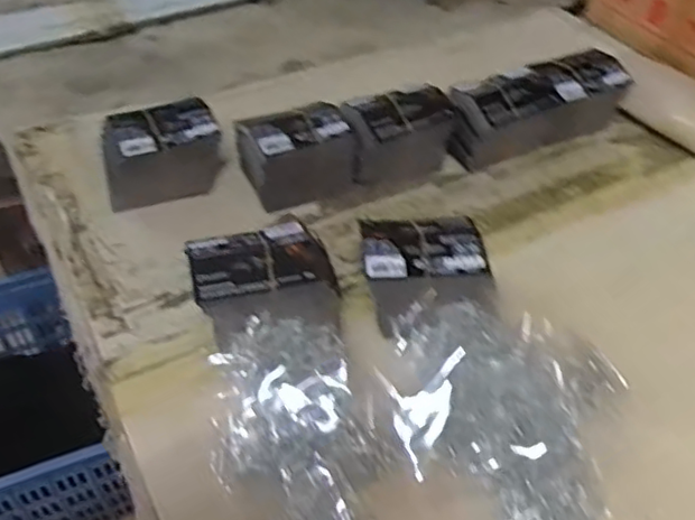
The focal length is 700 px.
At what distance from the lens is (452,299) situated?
21.42 inches

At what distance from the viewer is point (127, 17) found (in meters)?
0.96

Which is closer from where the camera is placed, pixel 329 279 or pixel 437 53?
pixel 329 279

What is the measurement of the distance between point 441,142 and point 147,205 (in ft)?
0.99

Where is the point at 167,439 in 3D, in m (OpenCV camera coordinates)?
(-0.132, 0.132, 0.513)

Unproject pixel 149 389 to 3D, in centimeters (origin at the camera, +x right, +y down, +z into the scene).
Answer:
(-15.6, 10.2, 55.1)

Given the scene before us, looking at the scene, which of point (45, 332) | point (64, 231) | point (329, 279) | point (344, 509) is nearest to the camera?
point (344, 509)

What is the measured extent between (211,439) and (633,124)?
0.60 metres

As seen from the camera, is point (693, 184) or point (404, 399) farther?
point (693, 184)

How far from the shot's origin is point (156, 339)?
57.5 cm

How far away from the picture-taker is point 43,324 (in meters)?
1.26

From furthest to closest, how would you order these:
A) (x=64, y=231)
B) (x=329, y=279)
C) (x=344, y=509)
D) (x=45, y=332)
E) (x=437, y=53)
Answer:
1. (x=45, y=332)
2. (x=437, y=53)
3. (x=64, y=231)
4. (x=329, y=279)
5. (x=344, y=509)

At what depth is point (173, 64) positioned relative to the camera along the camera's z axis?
2.974ft

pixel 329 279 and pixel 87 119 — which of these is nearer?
pixel 329 279

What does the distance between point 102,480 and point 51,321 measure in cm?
35.0

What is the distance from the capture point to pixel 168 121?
67.9 centimetres

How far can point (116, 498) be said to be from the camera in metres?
1.10

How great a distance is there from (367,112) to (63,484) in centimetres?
71.1

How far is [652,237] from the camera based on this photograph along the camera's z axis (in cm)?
66.9

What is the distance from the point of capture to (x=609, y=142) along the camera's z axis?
78.8 cm

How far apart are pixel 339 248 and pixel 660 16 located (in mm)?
566

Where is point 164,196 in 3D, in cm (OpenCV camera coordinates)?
(-18.3, -6.3, 69.8)

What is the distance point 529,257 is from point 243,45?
536mm
